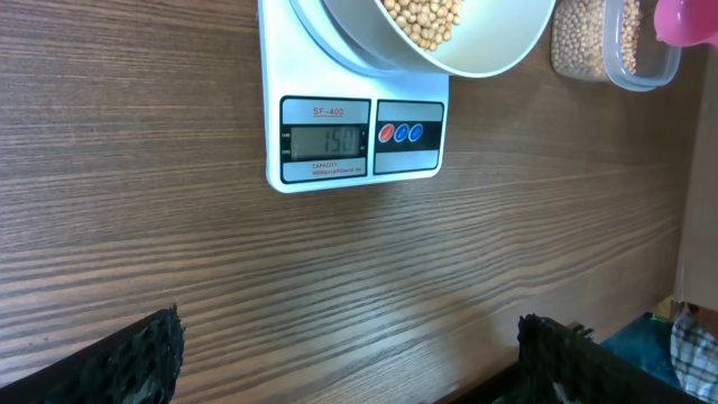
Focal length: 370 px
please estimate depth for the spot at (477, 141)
35.5 cm.

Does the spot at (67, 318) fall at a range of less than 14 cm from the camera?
No.

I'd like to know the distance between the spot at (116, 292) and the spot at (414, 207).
22.5 cm.

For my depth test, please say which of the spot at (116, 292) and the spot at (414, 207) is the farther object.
The spot at (414, 207).

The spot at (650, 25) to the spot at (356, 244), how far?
44.9 cm.

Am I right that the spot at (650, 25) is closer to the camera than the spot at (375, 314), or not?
No.

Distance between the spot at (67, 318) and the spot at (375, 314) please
21.1 cm.

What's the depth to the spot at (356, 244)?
29.2 cm.

